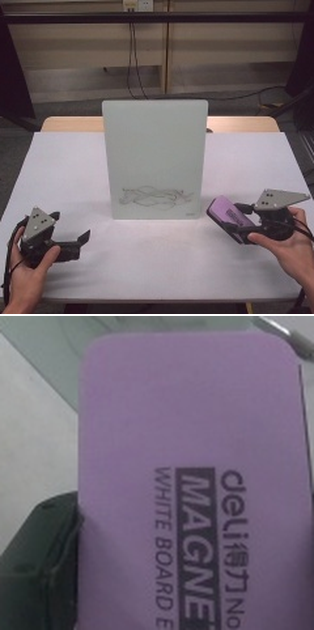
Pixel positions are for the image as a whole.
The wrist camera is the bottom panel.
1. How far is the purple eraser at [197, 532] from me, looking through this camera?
Approx. 89mm.
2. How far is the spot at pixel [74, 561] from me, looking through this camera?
Approx. 85mm.
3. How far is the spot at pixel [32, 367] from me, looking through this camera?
Approx. 272mm.
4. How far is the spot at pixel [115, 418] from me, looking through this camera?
Approx. 94mm.
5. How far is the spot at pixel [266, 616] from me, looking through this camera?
Approx. 85mm.
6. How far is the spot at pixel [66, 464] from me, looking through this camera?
Approx. 224mm.
